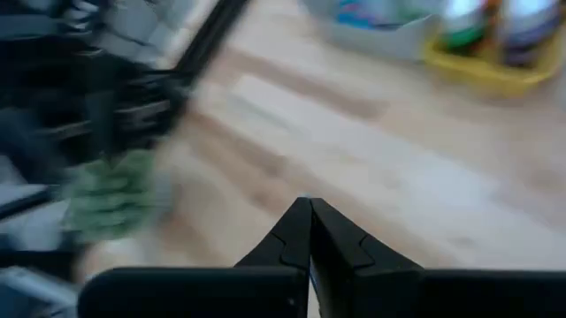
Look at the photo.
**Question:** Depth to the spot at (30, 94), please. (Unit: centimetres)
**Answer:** 22 cm

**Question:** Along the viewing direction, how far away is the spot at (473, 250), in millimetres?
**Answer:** 281 mm

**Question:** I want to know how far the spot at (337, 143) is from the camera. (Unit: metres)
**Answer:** 0.39 m

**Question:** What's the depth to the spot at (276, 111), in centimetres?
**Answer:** 46 cm

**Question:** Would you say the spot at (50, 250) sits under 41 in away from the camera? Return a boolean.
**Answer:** True

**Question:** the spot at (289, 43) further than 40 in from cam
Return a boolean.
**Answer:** False

